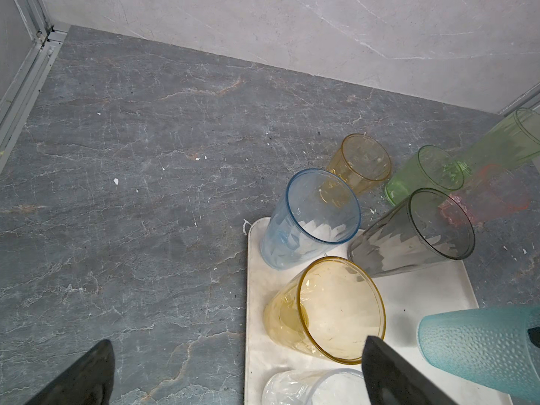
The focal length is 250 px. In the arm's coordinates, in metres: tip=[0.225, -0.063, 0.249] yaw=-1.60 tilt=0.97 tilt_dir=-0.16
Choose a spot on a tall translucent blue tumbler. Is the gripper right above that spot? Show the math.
Tall translucent blue tumbler: at (477, 344)
Spot straight below the gripper: (199, 357)
Error right in the image ≈ 0.280 m
Error up in the image ≈ 0.009 m
Image right, in the arm's axes = (cos(yaw), sin(yaw)) = (cos(-1.60), sin(-1.60)) = (-0.029, -1.000)
Image up, in the arm's axes = (-sin(yaw), cos(yaw)) = (1.000, -0.029)
Move = error right × image right + error up × image up = 0.280 × (-0.029, -1.000) + 0.009 × (1.000, -0.029) = (0.001, -0.280) m
New position = tip + move = (0.225, -0.063) + (0.001, -0.280) = (0.226, -0.343) m
Distance to move = √(0.001² + (-0.280)²) = 0.280 m
Lined up (within 0.02 m)? 0.280 ≥ 0.02, so no
